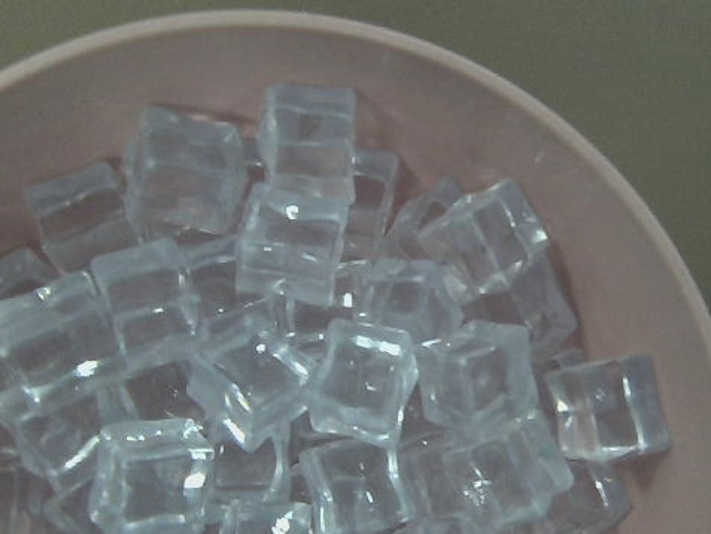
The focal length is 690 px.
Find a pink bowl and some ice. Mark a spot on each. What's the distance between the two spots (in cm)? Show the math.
Pink bowl: at (63, 108), depth: about 15.6 cm
Ice: at (76, 208), depth: about 17.2 cm
Offset across the image: about 2.1 cm
Depth offset = 17.2 - 15.6 = 1.6 cm
Straight-line distance = sqrt(offset across the image^2 + depth offset^2) = sqrt(2.1^2 + 1.6^2) = 2.6 cm
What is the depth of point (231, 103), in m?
0.17
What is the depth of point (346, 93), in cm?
16.9
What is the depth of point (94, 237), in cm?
17.3
